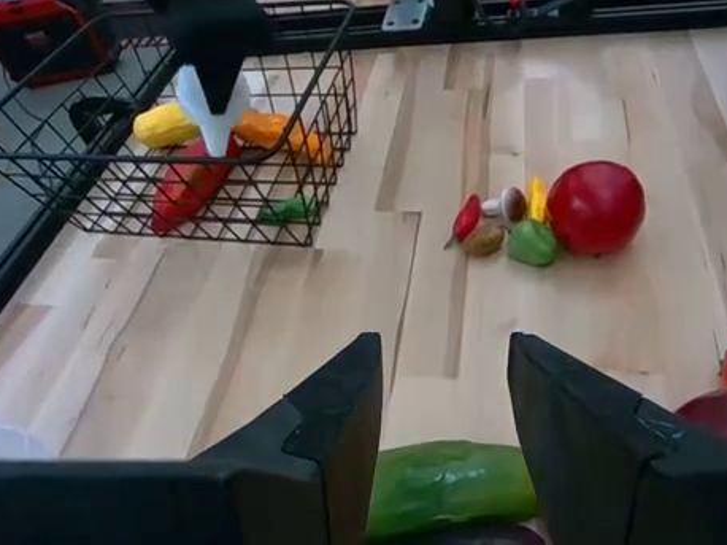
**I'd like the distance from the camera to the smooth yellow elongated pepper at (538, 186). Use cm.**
Roughly 43.0cm

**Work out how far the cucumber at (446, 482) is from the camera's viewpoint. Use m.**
Roughly 0.273m

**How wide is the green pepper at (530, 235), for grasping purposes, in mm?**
Roughly 35mm

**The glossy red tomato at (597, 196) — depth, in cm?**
Roughly 36.1cm

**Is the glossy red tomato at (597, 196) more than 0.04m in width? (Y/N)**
Y

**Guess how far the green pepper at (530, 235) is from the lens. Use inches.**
Roughly 15.1in

